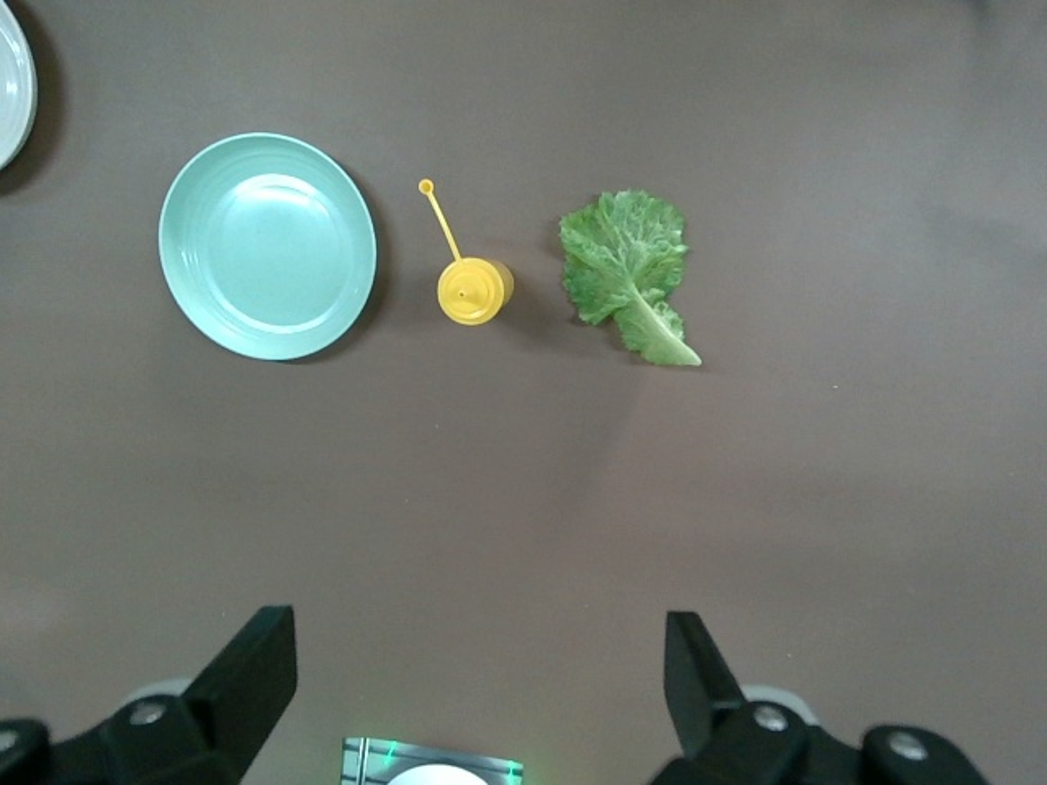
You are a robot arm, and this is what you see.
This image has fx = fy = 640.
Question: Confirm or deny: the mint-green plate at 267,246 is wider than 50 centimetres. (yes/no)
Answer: No

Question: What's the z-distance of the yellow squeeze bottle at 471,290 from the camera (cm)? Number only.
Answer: 43.8

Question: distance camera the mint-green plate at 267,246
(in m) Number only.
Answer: 0.580

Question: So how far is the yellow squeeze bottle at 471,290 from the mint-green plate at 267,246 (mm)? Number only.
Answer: 255

